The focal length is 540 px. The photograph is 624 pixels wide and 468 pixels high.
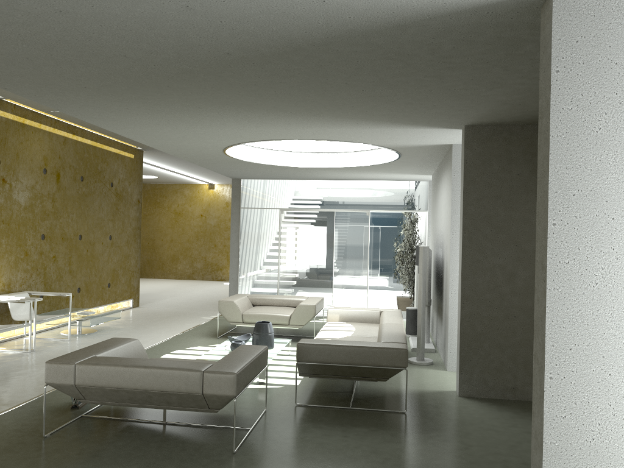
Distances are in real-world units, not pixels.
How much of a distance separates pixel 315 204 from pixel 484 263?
564cm

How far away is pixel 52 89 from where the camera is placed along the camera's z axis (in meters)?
4.42

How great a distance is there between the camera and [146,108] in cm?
500

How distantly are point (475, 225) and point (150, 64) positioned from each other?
133 inches

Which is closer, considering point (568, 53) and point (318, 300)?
point (568, 53)

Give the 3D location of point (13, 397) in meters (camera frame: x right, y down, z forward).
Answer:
(-2.75, 1.51, 4.98)

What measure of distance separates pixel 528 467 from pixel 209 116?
4030 millimetres

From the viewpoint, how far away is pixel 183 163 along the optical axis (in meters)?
13.2

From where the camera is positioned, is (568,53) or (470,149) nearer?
(568,53)

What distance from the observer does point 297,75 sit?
3883 millimetres

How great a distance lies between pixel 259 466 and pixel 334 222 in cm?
723

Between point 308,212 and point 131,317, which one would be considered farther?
point 308,212

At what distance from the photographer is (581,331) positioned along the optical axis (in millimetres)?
2444

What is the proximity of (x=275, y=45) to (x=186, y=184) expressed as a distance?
15.8 m

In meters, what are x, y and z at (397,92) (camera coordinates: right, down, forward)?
(0.68, -1.11, 4.27)

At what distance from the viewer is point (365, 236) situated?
10.5m

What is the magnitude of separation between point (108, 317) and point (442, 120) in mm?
5885

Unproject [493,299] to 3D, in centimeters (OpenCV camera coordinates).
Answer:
(180, 65, 534)

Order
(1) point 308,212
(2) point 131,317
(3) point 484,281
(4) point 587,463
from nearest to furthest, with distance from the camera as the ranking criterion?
1. (4) point 587,463
2. (3) point 484,281
3. (2) point 131,317
4. (1) point 308,212

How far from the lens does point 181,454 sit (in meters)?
3.78

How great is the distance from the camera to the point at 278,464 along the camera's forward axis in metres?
3.66

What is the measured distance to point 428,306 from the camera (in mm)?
7853

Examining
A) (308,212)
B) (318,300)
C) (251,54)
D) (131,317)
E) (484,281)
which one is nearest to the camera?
(251,54)
